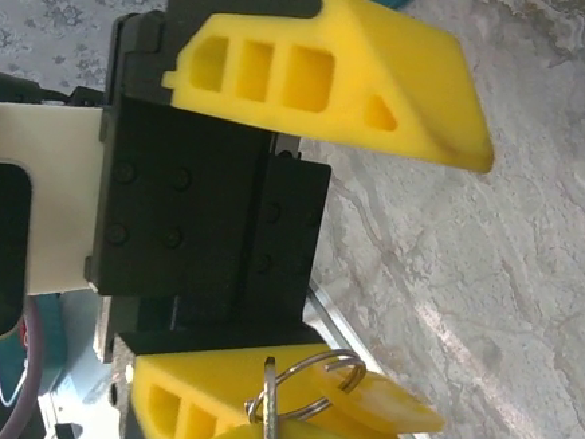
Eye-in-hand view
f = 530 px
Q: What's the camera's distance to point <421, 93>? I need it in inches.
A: 3.3in.
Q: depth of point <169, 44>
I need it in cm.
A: 11.4cm.
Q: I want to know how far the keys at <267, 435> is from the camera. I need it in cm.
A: 7.3cm.
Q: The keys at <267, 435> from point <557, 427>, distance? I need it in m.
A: 0.332m.
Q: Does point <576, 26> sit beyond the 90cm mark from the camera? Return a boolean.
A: False
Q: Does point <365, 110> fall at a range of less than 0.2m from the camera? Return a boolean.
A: True
